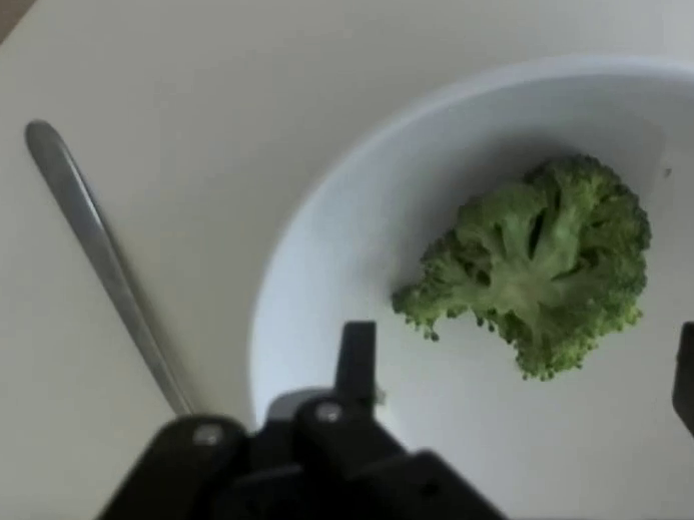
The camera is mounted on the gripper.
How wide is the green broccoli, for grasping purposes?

54 millimeters

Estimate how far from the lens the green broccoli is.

192 millimeters

